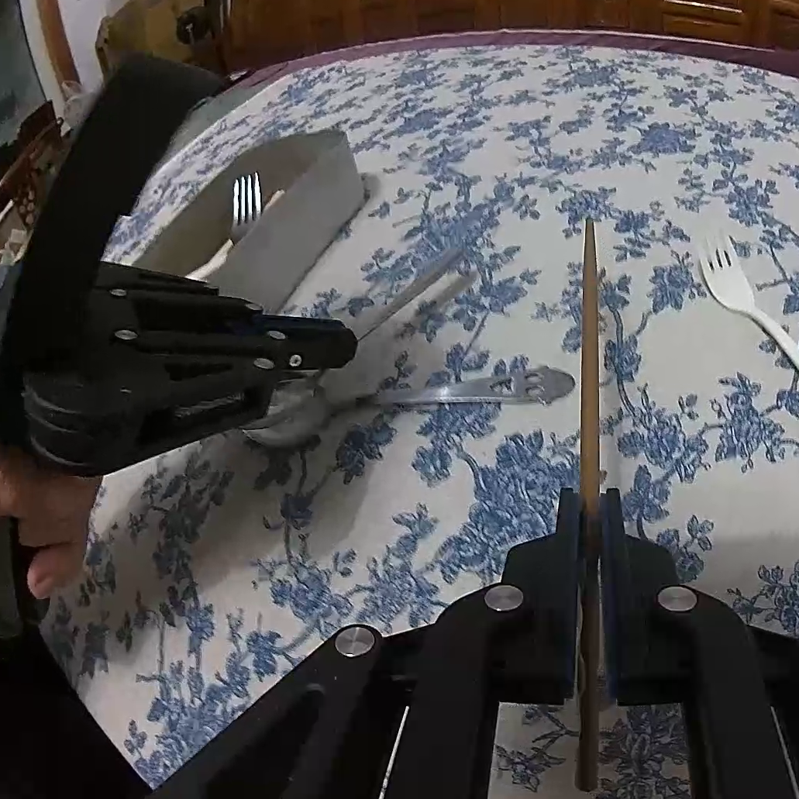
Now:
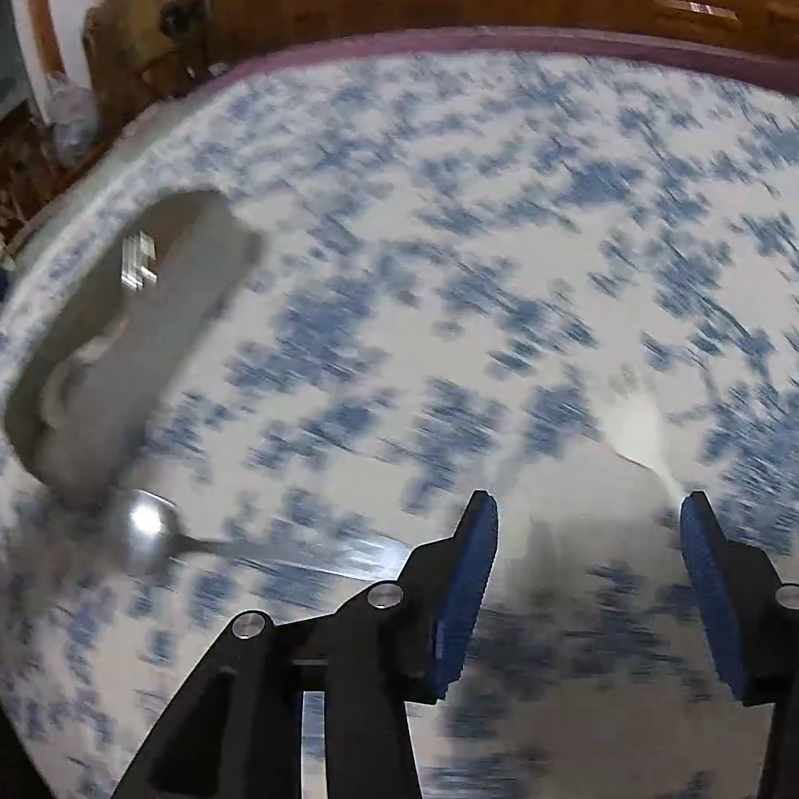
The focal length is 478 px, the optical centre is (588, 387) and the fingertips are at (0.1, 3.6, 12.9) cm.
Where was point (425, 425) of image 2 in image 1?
[568, 292]
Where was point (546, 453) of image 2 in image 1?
[670, 305]
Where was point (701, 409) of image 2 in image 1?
[777, 281]
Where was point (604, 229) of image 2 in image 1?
[677, 169]
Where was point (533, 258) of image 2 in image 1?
[626, 186]
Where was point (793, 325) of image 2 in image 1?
out of view
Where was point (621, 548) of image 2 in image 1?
[740, 365]
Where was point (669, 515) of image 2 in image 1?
[771, 344]
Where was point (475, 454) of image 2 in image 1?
[614, 308]
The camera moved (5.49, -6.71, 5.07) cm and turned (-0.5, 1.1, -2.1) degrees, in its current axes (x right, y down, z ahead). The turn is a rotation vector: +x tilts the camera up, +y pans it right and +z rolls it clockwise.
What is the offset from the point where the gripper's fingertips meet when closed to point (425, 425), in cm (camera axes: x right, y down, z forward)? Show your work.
In image 1: (568, 292)
Lens distortion: small
Corrected for the turn = (568, 292) rotated by (0.5, -1.1, 2.1) degrees = (562, 287)
Disparity in y = 287 - 425 = -138 px
Pixels from centre = 287 - 387 = -100 px
Depth = (focal length * move down - pixels from centre * move ahead) / disparity = (478 * (-6.71) - (-100) * 5.07) / (-138) = (-3207.38 - (-507)) / (-138) = -2700.38 / (-138) = 19.6 cm
Right of the camera: about -7.0 cm
Down from the camera: about 1.6 cm
Offset = (right, down, depth) - fingertips = (-7.0, 1.6, 19.6) - (0.1, 3.6, 12.9) = (-7.1, -2.0, 6.7) cm
If I closed now, would that point be between the fingertips? no
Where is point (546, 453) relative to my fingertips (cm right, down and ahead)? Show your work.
In image 1: (670, 305)
Lens distortion: small
Corrected for the turn = (670, 305) rotated by (0.5, -1.1, 2.1) degrees = (664, 304)
Disparity in y = 304 - 453 = -149 px
Pixels from centre = 304 - 387 = -83 px
Depth = (focal length * move down - pixels from centre * move ahead) / disparity = (478 * (-6.71) - (-83) * 5.07) / (-149) = (-3207.38 - (-420.81)) / (-149) = -2786.57 / (-149) = 18.7 cm
Right of the camera = (x - centre x) * depth / focal length = (546 - 588) * 18.7 / 478 = -1.6 cm
Down from the camera = (y - centre y) * depth / focal length = (453 - 387) * 18.7 / 478 = 2.6 cm
Offset = (right, down, depth) - fingertips = (-1.6, 2.6, 18.7) - (0.1, 3.6, 12.9) = (-1.7, -1.0, 5.8) cm
If I closed now, would that point be between the fingertips? no
